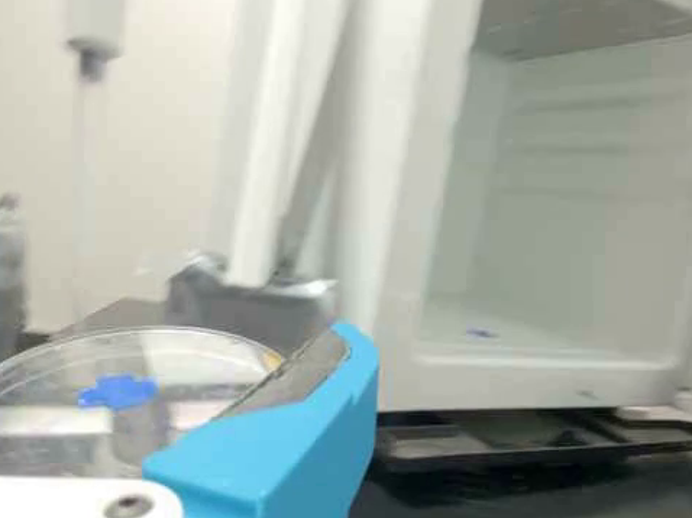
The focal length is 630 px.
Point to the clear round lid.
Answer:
(45,423)

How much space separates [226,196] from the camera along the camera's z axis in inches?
23.36

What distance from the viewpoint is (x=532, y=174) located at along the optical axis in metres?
0.68

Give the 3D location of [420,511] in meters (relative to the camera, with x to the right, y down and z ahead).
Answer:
(0.042, 0.144, 0.358)

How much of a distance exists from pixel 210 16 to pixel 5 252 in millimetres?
931

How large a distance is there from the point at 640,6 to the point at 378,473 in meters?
0.41

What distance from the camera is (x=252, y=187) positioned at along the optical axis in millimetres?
359

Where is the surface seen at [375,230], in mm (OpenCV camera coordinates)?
(18, -17, 385)

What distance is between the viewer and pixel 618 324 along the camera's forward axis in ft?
1.88

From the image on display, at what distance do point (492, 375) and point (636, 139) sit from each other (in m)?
0.29

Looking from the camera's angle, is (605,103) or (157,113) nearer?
(605,103)

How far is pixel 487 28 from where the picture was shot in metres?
0.62

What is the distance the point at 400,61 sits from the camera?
14.93 inches

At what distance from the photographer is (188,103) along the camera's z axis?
1270 mm

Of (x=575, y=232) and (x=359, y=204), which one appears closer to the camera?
(x=359, y=204)

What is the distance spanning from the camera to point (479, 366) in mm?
423

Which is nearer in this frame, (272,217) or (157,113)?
(272,217)

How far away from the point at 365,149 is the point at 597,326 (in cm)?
31.8
